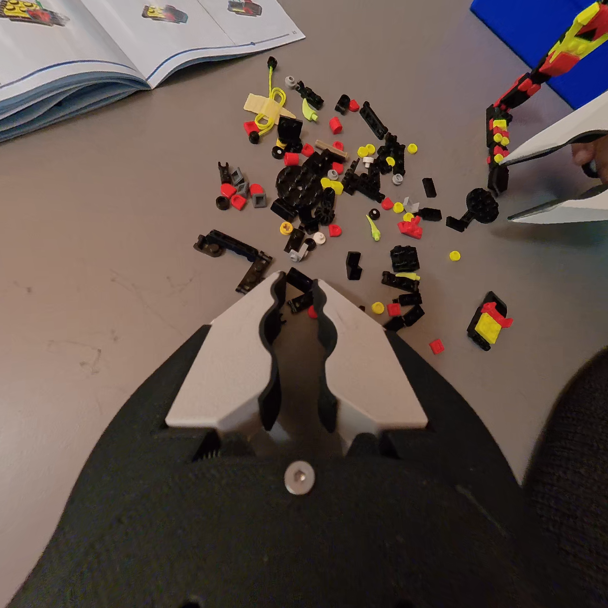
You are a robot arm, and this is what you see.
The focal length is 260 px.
Q: Identify whichever of the surface at (324, 95) and the surface at (122, 548) lies farther from the camera.
A: the surface at (324, 95)
Q: Identify whichever of the surface at (229, 314) and the surface at (435, 496) lies farther from the camera.
A: the surface at (229, 314)
Q: Identify whichever of the surface at (559, 536) and the surface at (322, 31) lies farther from the camera.
A: the surface at (322, 31)
Q: What's the depth to the surface at (481, 219)?
A: 21.5 cm
Q: Please compute the straight-line distance between the surface at (481, 219) and the surface at (559, 536).
A: 21.6 cm
Q: How far from the surface at (324, 95) is the surface at (229, 314)?
A: 19.3 cm
Q: What is the direct line distance between the surface at (122, 548) and the surface at (435, 496)?
A: 5.5 cm
